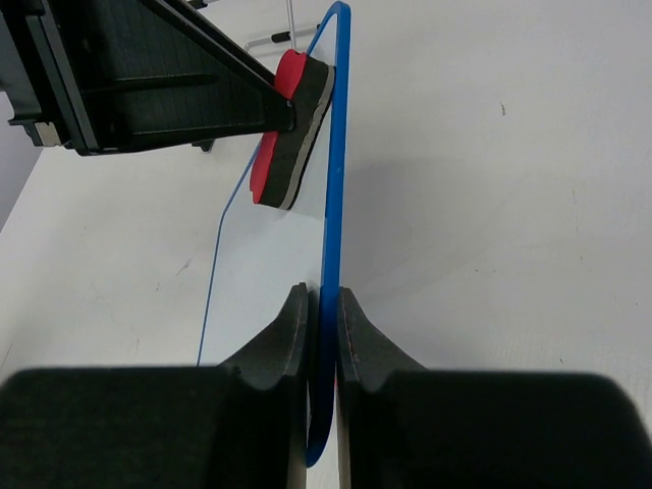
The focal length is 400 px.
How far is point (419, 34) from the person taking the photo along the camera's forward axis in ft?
1.376

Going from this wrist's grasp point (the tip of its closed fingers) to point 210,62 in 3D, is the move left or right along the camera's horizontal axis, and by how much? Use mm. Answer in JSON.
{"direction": "left", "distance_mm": 45}

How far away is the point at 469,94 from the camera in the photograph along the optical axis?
0.363 meters

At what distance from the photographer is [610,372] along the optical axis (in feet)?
0.799

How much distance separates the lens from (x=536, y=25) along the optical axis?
35.8cm

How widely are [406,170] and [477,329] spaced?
0.510 feet

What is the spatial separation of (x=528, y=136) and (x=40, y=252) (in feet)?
2.254

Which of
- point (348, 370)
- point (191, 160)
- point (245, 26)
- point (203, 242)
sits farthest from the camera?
point (245, 26)

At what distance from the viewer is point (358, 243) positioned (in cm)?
35.9

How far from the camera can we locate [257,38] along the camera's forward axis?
552 mm

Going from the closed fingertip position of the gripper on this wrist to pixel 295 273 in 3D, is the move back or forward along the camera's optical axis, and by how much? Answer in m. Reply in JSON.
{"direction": "forward", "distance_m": 0.022}

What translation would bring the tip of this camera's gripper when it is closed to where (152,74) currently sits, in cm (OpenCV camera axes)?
(-6.7, -8.6, 0.6)

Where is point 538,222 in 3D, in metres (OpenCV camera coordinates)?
(0.158, -0.020, 0.295)

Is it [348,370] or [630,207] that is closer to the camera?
[348,370]

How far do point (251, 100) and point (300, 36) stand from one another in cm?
39.8

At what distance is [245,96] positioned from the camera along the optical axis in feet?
0.546

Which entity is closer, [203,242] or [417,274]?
[417,274]

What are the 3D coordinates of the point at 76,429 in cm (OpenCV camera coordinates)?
(-1.9, 1.4, 3.0)

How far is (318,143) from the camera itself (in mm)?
176

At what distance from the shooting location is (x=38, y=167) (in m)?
0.734

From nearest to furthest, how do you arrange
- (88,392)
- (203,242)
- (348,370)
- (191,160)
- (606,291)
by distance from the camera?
(88,392)
(348,370)
(606,291)
(203,242)
(191,160)

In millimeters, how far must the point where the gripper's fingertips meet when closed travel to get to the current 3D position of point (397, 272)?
192

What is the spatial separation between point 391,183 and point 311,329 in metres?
0.277

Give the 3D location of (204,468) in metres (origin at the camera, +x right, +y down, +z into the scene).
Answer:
(-0.009, 0.016, 0.028)

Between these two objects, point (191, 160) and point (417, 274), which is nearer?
point (417, 274)

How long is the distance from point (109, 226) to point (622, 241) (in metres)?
0.580
